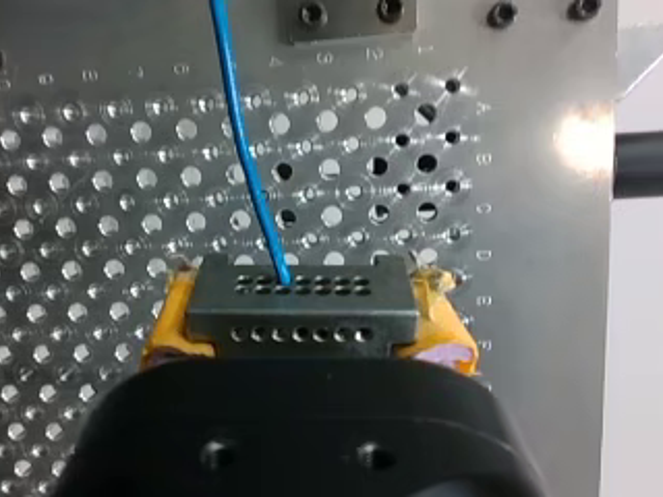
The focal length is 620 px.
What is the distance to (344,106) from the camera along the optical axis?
26.3 centimetres

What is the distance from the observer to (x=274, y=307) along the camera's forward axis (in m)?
0.11

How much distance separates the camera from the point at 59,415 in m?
0.29

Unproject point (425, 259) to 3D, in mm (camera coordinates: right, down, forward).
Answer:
(43, 5, 288)

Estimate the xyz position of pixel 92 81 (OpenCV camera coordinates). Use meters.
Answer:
(-0.103, -0.072, 0.268)

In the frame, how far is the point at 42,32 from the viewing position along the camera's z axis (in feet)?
0.87

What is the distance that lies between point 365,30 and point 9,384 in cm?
23.1

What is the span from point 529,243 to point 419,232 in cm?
5.0

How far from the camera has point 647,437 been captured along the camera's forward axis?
0.32 m

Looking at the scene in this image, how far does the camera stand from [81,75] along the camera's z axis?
0.879ft

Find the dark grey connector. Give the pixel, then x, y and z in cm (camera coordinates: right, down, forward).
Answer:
(299,297), at (-0.6, 0.9, 11.7)

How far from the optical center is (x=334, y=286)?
120 millimetres

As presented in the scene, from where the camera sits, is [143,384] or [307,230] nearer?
[143,384]

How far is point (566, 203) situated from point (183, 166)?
0.556 feet

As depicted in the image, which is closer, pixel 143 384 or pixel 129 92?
pixel 143 384

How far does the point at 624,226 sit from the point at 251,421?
269 millimetres

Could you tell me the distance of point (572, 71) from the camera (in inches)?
10.33

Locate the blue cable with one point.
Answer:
(243,145)
